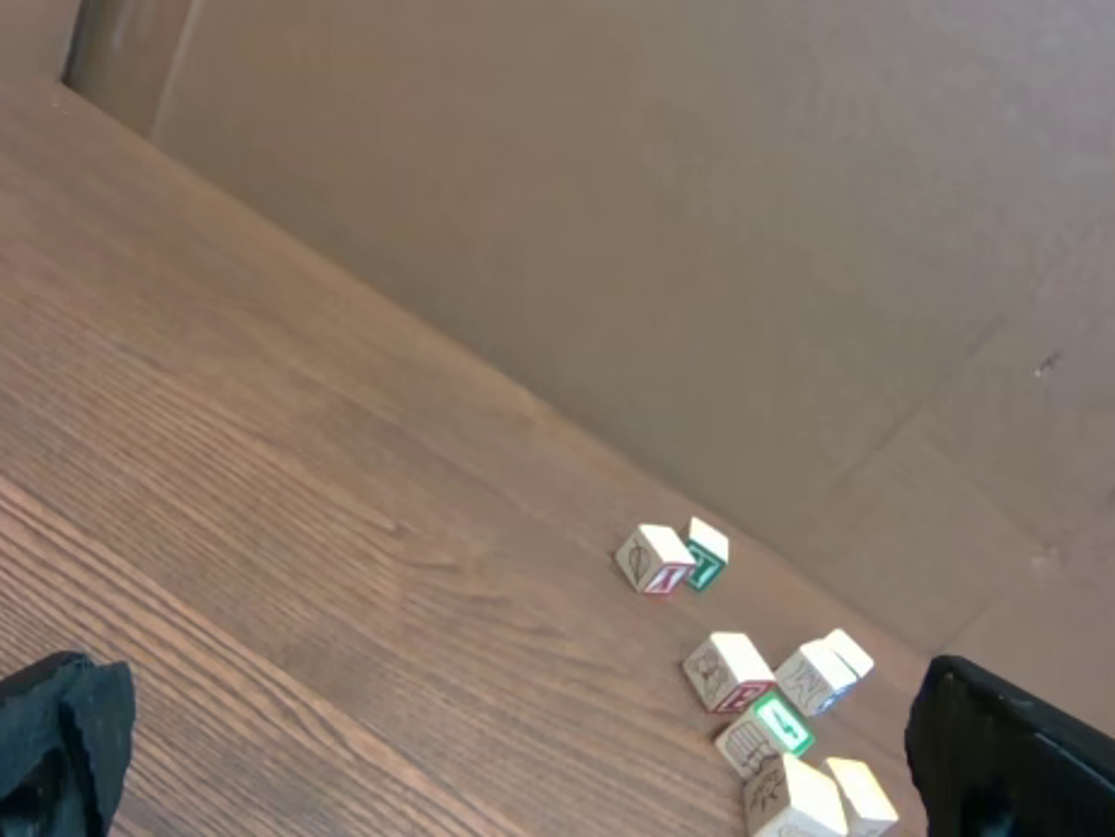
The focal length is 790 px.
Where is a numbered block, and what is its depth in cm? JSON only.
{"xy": [651, 557], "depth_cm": 47.1}
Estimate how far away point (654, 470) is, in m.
0.647
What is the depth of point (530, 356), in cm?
65.0
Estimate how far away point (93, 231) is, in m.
0.492
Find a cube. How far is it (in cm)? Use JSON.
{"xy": [726, 671], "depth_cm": 41.2}
